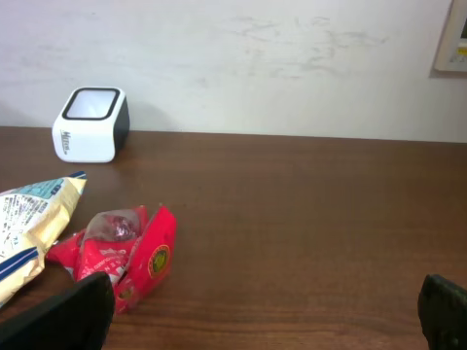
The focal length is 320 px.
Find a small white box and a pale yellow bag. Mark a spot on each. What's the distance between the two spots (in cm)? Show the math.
Small white box: at (90, 125), depth ≈ 47.3 cm
Pale yellow bag: at (11, 224), depth ≈ 28.1 cm
Difference across the image ≈ 12.2 cm
Depth difference = 47.3 - 28.1 = 19.2 cm
Straight-line distance = √(difference across the image² + depth difference²) = √(12.2² + 19.2²) = 22.7 cm
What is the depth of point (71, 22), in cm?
52.1
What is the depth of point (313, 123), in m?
0.617
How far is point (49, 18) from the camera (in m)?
0.518
